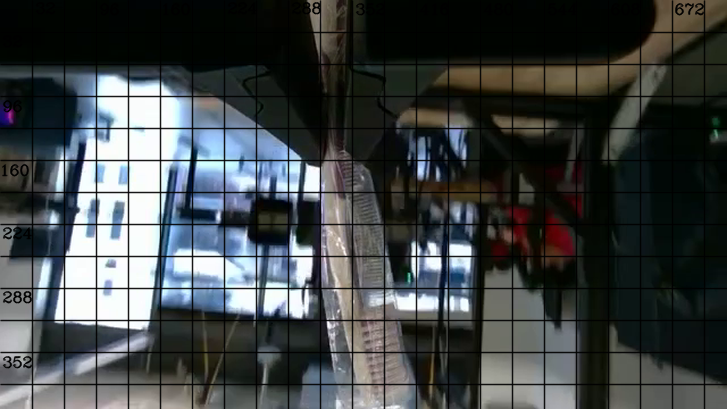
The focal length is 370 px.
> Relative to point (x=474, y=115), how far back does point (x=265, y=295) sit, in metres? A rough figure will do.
About 3.8 m
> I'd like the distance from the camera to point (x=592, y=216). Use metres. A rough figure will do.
About 0.6 m
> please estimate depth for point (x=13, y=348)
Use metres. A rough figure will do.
About 4.1 m
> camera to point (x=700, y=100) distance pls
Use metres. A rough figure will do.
About 0.6 m
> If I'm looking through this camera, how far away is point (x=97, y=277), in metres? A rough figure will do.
About 4.3 m
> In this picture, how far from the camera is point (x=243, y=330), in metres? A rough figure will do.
About 4.3 m
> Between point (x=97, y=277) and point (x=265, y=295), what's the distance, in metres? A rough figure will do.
About 2.0 m
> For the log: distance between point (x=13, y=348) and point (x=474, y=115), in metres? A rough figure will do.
About 5.7 m
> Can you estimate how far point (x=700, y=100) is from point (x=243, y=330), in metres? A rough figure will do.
About 4.5 m
